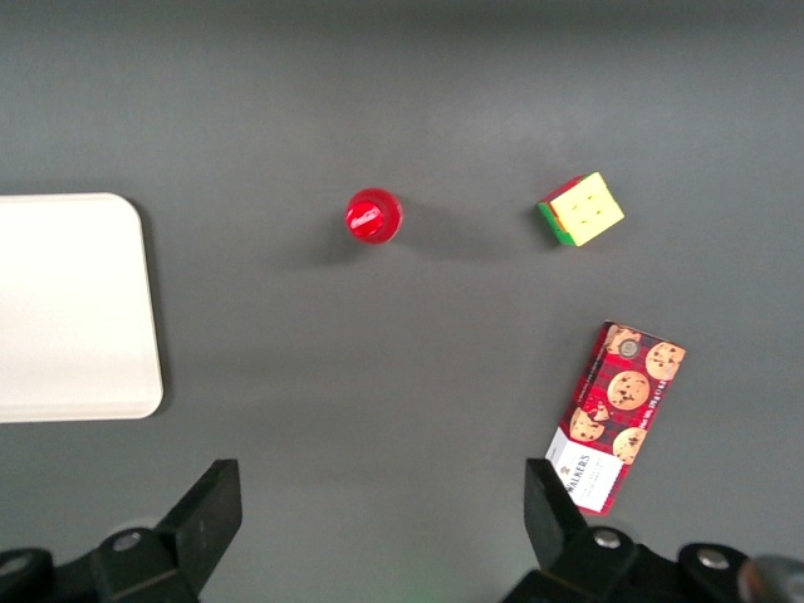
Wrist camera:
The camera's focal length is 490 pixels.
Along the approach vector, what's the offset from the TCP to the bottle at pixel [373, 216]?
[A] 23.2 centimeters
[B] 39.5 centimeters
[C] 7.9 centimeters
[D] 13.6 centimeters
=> [A] 23.2 centimeters
